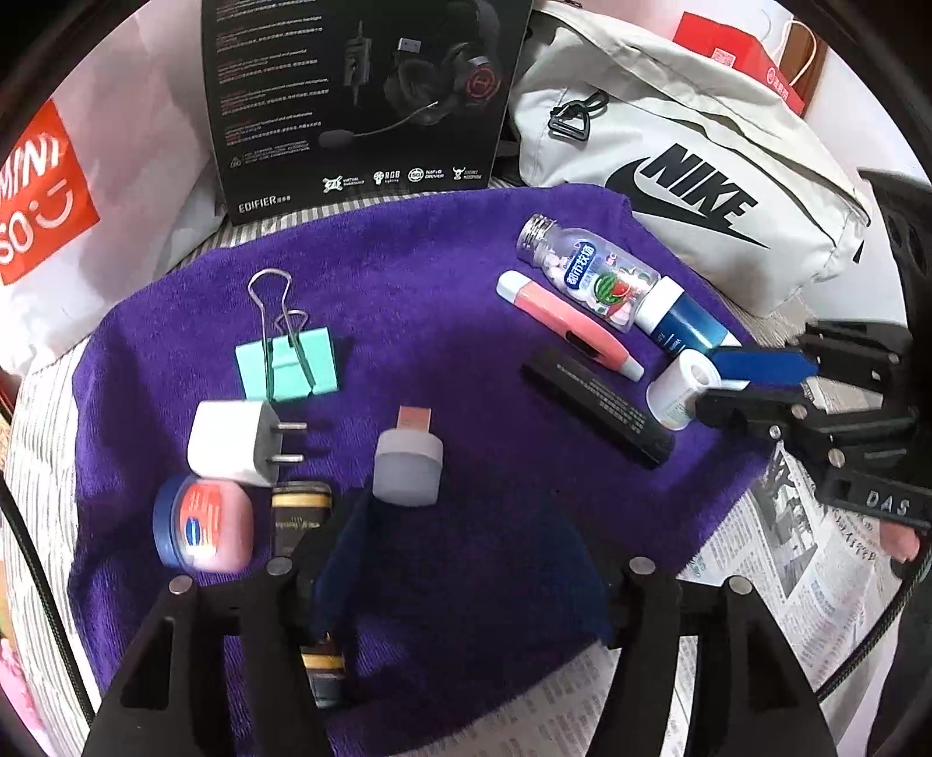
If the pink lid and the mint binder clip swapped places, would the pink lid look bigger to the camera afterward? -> No.
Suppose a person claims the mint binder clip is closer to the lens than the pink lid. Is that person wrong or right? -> Wrong.
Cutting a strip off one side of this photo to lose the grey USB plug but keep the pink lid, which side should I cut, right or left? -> Right.
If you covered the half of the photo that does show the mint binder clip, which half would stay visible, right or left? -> Right.
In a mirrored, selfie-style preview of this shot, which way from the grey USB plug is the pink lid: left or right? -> Right.
